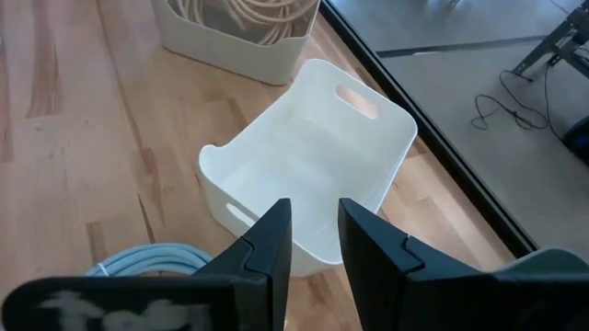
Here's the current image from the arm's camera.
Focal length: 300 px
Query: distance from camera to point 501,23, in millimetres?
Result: 2887
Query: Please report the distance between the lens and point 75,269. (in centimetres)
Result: 22.9
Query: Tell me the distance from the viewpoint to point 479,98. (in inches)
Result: 84.6
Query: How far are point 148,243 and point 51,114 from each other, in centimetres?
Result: 17.1
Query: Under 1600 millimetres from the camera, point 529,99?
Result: nope
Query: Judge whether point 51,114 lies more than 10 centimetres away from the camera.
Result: yep
